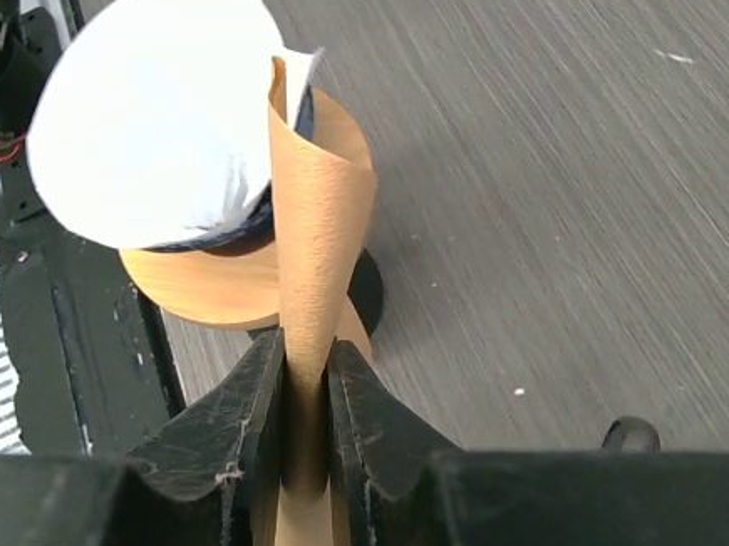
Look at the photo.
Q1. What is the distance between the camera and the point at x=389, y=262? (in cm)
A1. 41.6 centimeters

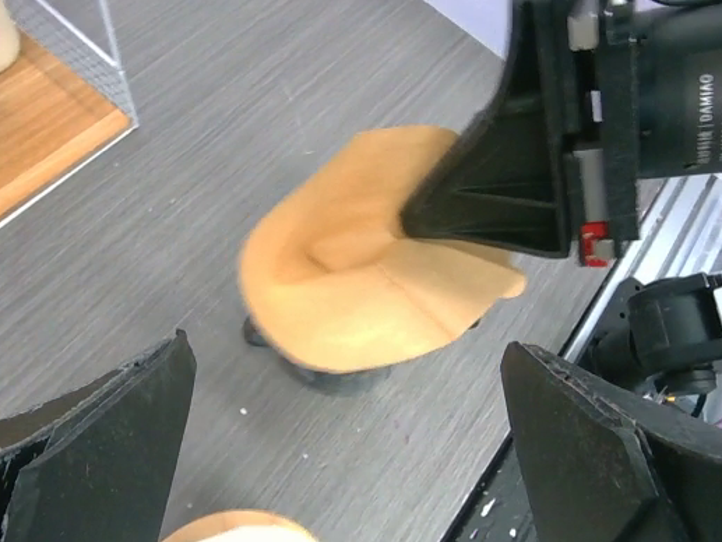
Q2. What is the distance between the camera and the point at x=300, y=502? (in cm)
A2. 42.6 centimeters

